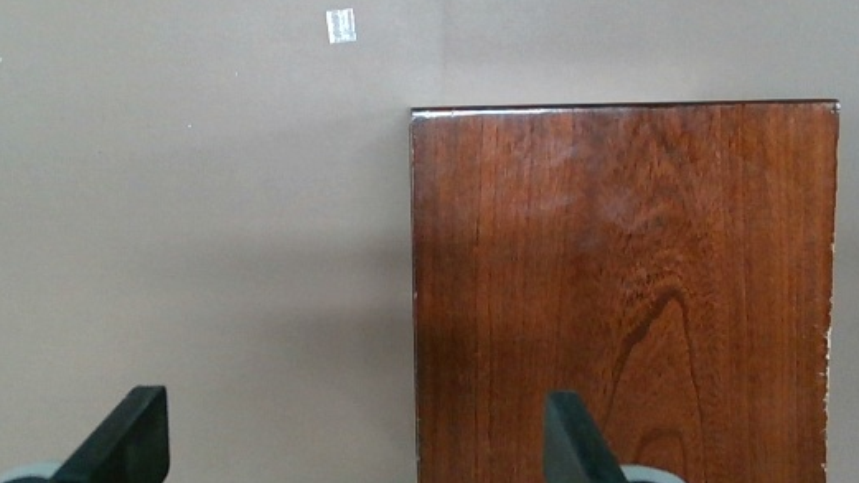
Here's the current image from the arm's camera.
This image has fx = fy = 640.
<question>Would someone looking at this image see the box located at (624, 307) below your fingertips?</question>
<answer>no</answer>
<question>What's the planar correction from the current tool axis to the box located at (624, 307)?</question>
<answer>148 mm to the right, 45 mm down</answer>
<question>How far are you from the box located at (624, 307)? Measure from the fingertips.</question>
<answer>269 mm</answer>
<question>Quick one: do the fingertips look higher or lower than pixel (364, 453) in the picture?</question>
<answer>higher</answer>
